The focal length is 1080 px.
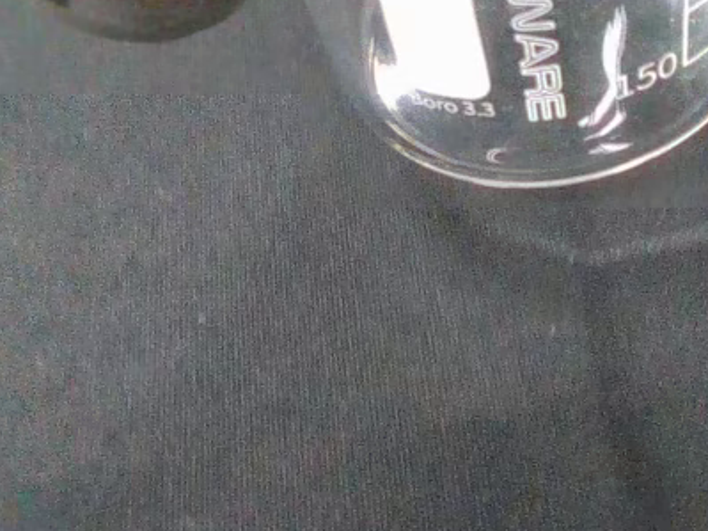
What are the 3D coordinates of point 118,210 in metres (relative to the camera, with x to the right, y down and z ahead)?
(-0.038, -0.009, 0.180)

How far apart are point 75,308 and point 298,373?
0.124ft

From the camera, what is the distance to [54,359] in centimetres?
16.4

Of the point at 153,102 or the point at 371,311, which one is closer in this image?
the point at 371,311

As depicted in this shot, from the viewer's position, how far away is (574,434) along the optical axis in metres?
0.14

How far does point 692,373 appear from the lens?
0.481 feet

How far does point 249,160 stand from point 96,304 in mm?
35

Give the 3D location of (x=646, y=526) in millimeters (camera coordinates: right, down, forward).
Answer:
(37, 33, 135)

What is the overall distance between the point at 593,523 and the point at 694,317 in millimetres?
35

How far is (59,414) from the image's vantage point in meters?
0.16

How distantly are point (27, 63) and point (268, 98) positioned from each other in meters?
0.05

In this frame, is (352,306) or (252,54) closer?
(352,306)

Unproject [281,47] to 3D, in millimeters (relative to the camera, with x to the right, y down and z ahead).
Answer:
(-13, -39, 198)

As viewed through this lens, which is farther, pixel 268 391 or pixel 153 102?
pixel 153 102

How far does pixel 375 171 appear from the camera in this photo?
0.579ft

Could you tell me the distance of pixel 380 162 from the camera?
0.582 feet

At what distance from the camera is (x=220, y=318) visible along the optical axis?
0.16 m

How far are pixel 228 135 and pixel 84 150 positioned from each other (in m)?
0.03

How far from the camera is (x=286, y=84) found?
0.19m

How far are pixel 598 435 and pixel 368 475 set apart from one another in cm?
3.1

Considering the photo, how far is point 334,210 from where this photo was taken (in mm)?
173
